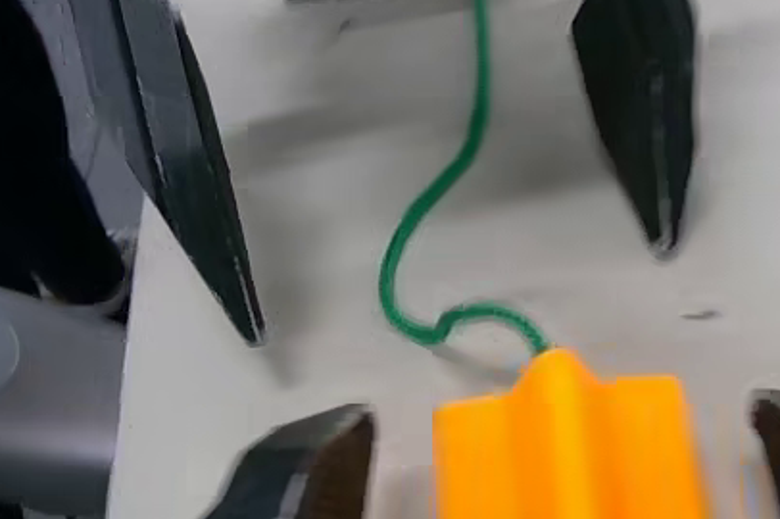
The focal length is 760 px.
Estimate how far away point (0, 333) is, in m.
0.311
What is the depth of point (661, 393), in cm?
9.6
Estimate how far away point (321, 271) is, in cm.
13.8
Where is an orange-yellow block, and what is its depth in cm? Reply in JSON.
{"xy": [573, 493], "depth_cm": 8.4}
